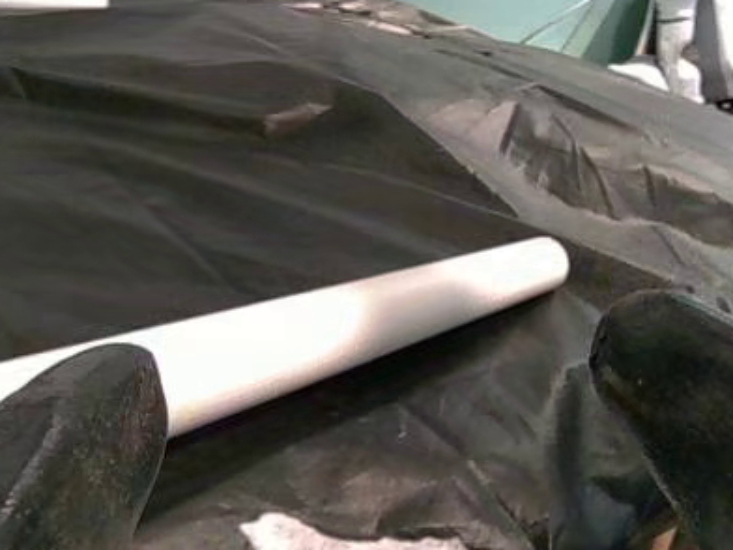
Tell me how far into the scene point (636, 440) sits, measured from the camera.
9.6 cm.

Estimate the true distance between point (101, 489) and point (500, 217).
28.3 cm.

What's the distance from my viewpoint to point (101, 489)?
7.7 cm.

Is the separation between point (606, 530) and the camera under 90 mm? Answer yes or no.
No.

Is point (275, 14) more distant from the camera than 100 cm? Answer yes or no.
No.

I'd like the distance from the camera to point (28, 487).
6.4 cm.

